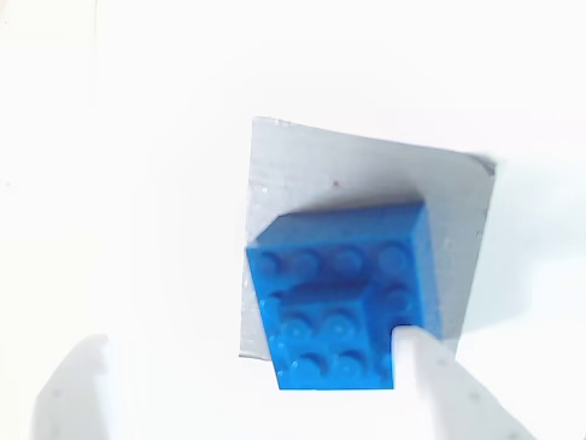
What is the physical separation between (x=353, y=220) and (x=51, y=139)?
0.081 meters

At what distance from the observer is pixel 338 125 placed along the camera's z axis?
0.433ft

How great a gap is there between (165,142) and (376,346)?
0.066m

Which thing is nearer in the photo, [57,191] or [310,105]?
[310,105]

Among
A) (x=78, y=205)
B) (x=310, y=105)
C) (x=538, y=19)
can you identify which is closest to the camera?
(x=538, y=19)

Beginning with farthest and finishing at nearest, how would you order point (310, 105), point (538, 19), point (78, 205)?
point (78, 205), point (310, 105), point (538, 19)

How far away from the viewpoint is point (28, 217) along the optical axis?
0.167m

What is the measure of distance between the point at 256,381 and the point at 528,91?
94mm

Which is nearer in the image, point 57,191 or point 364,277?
point 364,277

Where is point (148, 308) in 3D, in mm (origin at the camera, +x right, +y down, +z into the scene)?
(-37, 22, 163)

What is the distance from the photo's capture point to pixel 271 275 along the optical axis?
12.3cm

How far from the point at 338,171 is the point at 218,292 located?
42 millimetres

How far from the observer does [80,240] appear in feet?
0.535

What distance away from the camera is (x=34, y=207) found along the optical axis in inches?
6.51

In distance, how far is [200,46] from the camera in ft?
0.445

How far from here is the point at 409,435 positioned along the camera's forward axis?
0.495 ft

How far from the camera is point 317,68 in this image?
12.9 centimetres

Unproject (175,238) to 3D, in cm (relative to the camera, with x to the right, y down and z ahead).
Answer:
(-2.8, 0.4, 15.3)

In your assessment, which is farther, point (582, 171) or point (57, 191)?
point (57, 191)

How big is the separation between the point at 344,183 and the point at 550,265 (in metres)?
0.046

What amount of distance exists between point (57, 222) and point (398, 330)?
96 mm

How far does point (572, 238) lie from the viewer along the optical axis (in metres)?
0.124

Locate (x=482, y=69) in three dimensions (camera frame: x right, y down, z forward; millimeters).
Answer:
(36, -29, 119)
